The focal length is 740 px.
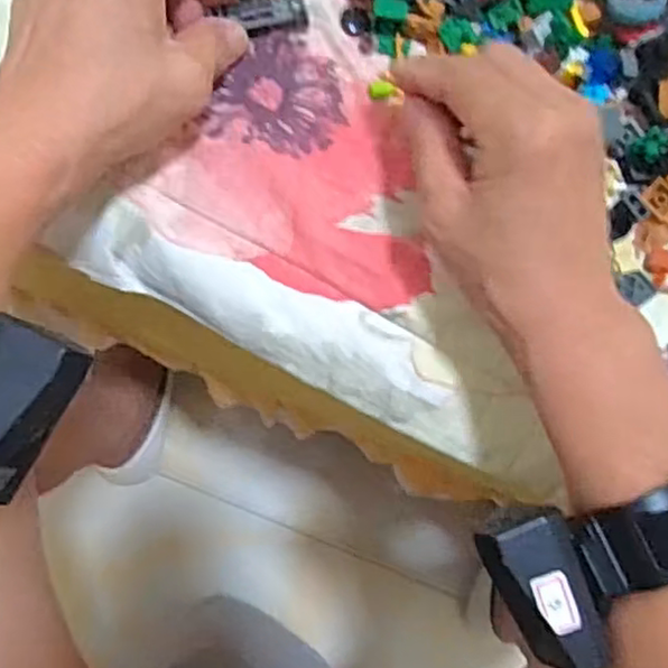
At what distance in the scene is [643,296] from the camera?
368mm

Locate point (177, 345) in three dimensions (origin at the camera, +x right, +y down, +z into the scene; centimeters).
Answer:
(-11.1, 1.0, 53.6)

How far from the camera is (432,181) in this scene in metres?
0.31

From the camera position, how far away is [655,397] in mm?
293

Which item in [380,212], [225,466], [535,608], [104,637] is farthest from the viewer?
[225,466]

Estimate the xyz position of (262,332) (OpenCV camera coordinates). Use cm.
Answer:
(-3.4, 0.0, 36.5)

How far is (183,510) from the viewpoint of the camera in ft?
2.59

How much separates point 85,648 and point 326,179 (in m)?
0.58

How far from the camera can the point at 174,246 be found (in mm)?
359

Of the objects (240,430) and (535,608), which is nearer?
(535,608)

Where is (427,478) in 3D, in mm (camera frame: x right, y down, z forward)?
(68, 106, 528)

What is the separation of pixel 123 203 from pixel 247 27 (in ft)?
0.33

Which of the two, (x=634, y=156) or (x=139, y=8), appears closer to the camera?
(x=139, y=8)

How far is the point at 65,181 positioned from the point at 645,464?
9.79 inches

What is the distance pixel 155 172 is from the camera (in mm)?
359

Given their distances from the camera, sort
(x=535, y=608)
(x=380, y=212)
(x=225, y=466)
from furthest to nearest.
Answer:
1. (x=225, y=466)
2. (x=380, y=212)
3. (x=535, y=608)

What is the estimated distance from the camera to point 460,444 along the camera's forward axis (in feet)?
1.22

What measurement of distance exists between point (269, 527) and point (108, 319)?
354 mm

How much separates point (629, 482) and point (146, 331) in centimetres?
36.0

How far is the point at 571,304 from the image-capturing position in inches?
11.30

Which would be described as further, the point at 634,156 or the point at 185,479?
the point at 185,479

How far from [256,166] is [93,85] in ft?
0.28

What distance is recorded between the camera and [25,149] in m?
0.28
